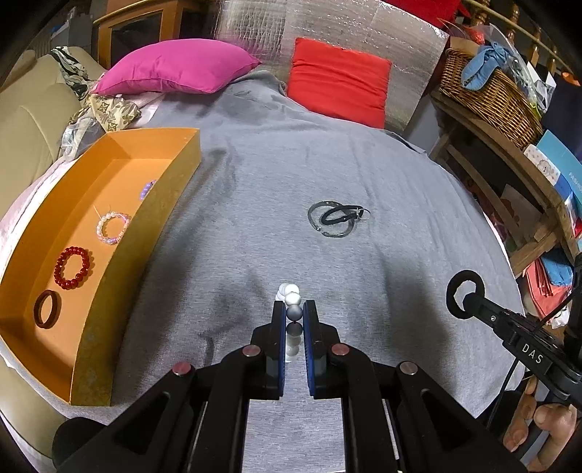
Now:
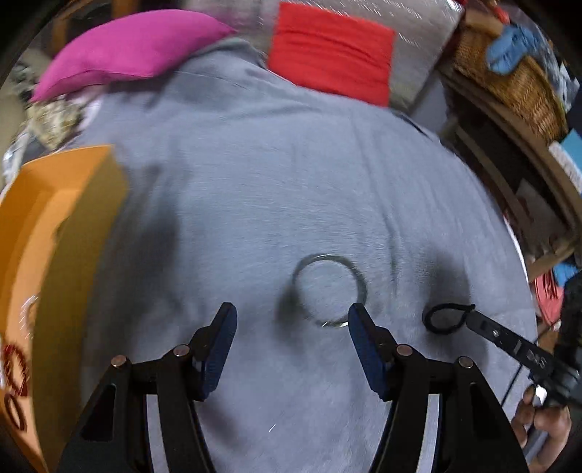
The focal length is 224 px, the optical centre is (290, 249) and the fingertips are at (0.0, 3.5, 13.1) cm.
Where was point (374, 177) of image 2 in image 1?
[361, 169]
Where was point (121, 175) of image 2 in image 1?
[198, 151]
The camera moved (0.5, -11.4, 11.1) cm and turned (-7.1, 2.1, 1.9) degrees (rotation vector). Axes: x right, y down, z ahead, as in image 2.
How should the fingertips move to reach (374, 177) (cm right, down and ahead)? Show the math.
In image 1: (361, 169)
Lens distortion: too large to triangulate
Depth by eye ≈ 27.5 cm
Right of the camera ≈ 11.3 cm
Down from the camera ≈ -9.7 cm
From the fingertips = (right, down, depth) - fingertips = (11.3, -9.7, 27.5) - (0.0, 3.5, 13.1) = (11.3, -13.2, 14.4) cm
Would closing now pinch that exact spot? no
